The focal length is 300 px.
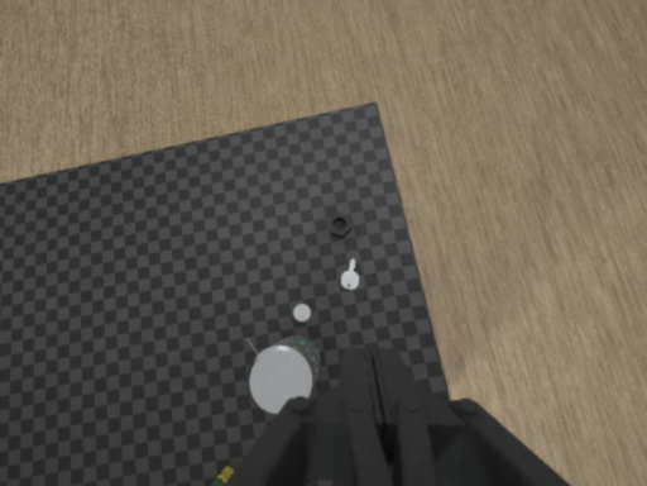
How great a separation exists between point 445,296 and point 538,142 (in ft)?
2.815

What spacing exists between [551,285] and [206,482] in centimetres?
143.8

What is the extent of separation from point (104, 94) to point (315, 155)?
1804 mm

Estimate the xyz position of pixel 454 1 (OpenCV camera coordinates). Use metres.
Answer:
(0.693, -1.276, 1.591)

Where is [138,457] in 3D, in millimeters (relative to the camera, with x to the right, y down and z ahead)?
(-267, 309, 433)

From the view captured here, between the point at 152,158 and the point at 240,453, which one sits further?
the point at 152,158

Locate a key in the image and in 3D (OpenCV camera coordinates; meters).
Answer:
(350, 277), at (0.041, 0.052, 0.454)

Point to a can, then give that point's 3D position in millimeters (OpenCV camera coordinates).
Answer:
[283, 373], at (-44, 145, 333)

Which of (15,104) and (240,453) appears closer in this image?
(240,453)

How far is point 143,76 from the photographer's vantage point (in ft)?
5.460

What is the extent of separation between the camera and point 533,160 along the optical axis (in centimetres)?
139.4

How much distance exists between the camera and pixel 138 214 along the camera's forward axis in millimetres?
506

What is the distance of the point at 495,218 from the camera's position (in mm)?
1358

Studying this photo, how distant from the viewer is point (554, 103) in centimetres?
143.9

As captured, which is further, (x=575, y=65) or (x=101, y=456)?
(x=575, y=65)

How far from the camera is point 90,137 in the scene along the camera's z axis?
1617 mm

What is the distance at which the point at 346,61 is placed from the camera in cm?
157.6

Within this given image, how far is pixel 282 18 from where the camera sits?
166.2cm

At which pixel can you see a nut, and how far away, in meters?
(338, 218), 0.461 meters

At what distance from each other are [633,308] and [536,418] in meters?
0.612

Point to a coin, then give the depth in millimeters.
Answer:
(302,313), 450 millimeters
